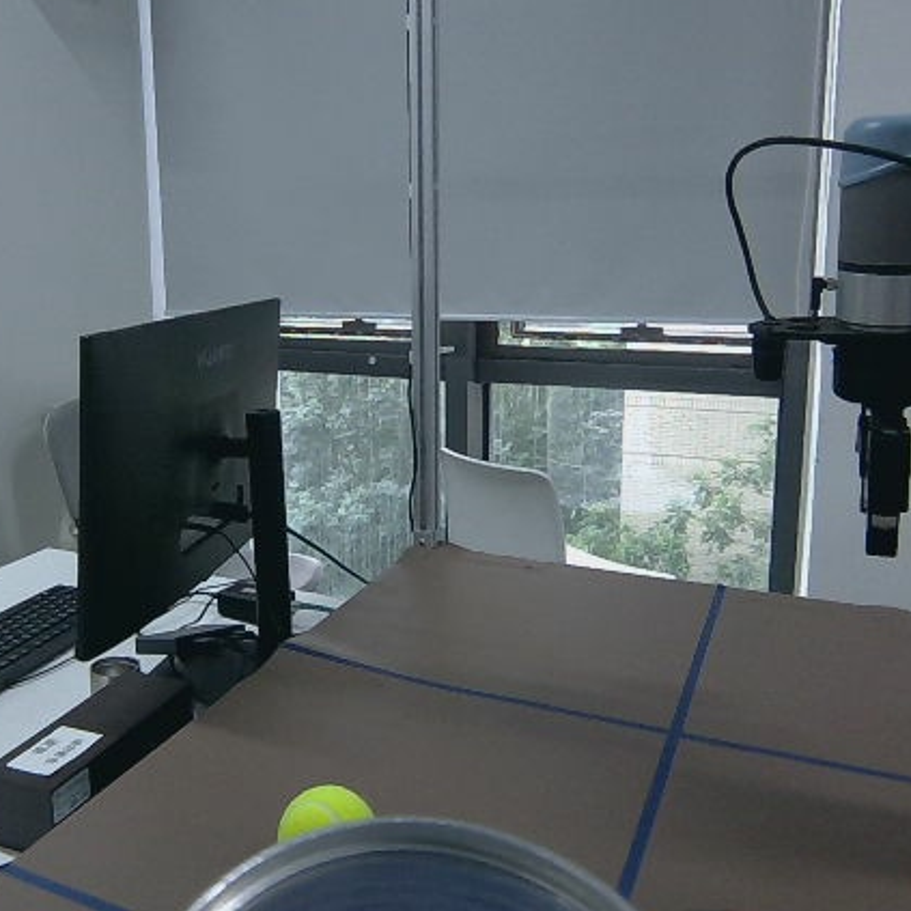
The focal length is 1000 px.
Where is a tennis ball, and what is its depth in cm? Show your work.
Location: (319, 806)
Opposite edges: (280, 819), (361, 797)
Size in the image = sqrt((361 - 280)^2 + (819 - 797)^2) = 84 px
Actual size: about 5.7 cm
Distance from the camera = focal length * actual size / size in the image = 1000 * 5.7 / 84 = 67.9 cm
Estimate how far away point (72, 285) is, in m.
2.50
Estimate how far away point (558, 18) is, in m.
2.33
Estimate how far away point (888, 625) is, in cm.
110.7
